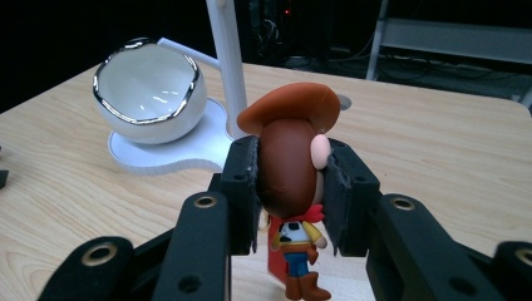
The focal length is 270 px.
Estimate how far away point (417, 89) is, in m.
0.430
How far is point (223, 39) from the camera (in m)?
0.206
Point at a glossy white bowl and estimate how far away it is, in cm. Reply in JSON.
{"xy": [148, 85], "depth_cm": 38.3}
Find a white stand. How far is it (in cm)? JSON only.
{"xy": [198, 151], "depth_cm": 34.4}
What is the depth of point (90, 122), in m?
0.445
